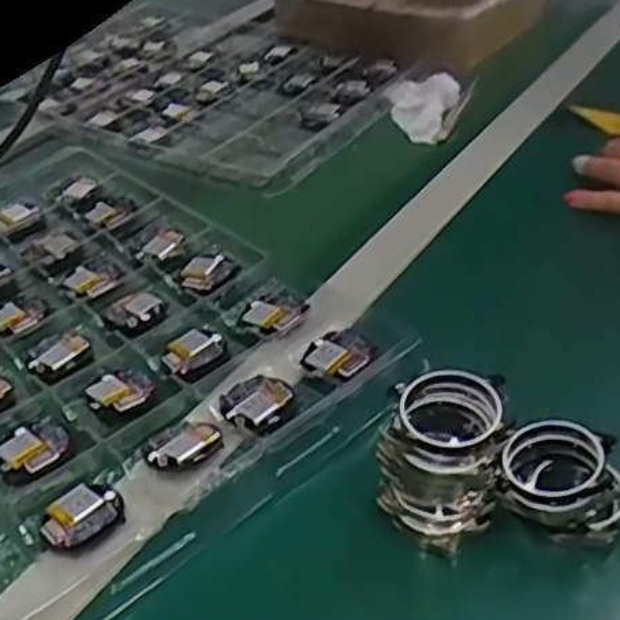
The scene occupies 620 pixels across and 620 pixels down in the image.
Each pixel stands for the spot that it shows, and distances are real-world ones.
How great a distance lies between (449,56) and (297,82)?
0.16m

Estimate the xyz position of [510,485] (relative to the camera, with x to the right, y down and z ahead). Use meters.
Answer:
(0.091, 0.080, 0.372)

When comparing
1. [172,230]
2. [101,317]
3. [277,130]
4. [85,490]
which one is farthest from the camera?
[277,130]

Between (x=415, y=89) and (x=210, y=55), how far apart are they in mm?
263

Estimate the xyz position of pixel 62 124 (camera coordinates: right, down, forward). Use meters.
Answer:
(-0.251, -0.187, 0.822)

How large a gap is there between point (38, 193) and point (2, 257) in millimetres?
94

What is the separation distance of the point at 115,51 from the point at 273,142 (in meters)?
0.33

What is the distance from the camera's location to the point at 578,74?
0.79 m

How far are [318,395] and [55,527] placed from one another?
0.512 ft

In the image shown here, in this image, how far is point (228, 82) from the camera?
868 mm

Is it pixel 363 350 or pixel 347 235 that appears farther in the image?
pixel 347 235

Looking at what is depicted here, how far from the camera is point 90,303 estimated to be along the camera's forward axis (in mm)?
579

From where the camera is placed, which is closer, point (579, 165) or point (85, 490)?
point (85, 490)

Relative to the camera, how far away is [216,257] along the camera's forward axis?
59.6 centimetres

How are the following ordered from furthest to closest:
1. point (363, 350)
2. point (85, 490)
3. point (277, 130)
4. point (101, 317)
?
point (277, 130), point (101, 317), point (363, 350), point (85, 490)

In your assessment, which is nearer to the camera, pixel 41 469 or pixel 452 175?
pixel 41 469

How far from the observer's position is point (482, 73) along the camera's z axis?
0.82 m

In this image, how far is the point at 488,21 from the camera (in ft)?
2.74

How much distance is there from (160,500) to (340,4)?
69.4 cm

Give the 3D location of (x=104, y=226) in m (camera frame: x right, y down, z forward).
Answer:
(-0.166, -0.068, 0.657)

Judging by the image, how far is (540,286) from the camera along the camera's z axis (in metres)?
0.56

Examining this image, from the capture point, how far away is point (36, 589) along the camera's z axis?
1.271ft

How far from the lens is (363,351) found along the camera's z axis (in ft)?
1.62
